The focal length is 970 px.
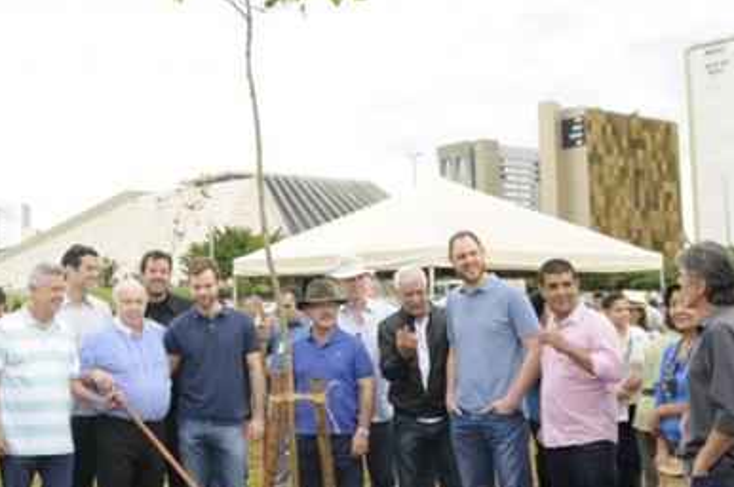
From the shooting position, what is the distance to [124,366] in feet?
18.8

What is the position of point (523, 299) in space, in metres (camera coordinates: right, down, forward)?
(0.88, 0.32, 5.73)

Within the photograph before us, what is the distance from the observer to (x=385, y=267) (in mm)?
10798

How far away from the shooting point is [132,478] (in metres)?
5.78

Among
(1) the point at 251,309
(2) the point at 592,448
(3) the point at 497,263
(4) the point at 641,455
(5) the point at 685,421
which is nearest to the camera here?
(5) the point at 685,421

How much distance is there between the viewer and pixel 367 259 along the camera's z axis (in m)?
10.6

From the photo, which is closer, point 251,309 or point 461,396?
point 461,396

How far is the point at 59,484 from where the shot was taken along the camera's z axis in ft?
17.9

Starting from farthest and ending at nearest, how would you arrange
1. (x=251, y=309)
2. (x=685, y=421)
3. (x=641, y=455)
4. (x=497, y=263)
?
(x=251, y=309) > (x=497, y=263) > (x=641, y=455) > (x=685, y=421)

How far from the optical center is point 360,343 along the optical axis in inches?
248

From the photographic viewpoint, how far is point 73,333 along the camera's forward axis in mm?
6123

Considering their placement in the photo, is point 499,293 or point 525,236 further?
point 525,236

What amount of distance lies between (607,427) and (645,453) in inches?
90.8

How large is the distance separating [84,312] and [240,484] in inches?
66.5

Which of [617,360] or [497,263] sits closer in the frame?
[617,360]

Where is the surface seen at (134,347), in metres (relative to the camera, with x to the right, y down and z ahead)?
(-1.41, 0.63, 5.81)

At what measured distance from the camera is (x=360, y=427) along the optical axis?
6.14m

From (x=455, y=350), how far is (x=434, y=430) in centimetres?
76

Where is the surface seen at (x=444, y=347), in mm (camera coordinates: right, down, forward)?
(464, 640, 6143)

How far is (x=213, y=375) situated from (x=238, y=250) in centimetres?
4497

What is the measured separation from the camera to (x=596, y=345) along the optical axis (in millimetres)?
5401

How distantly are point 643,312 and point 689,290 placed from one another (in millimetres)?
5264

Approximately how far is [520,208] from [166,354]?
7128 mm
